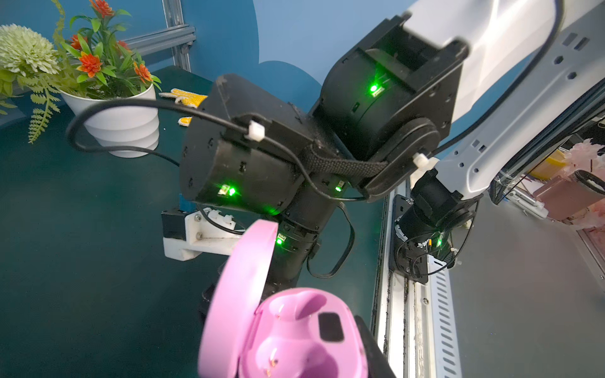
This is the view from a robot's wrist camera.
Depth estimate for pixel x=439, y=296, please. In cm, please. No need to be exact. 38 cm
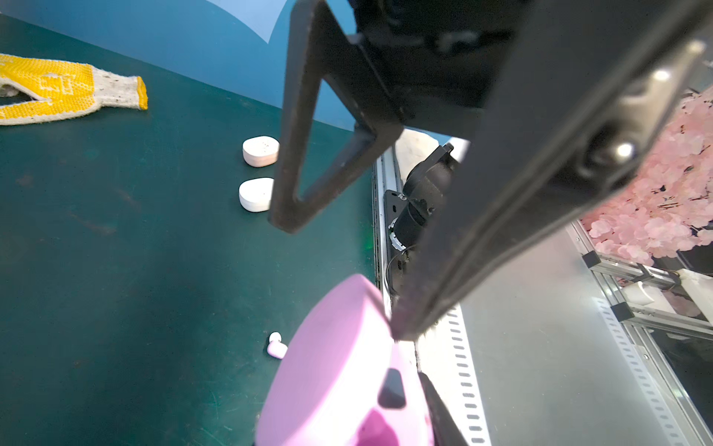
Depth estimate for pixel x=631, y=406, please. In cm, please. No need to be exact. 40 cm
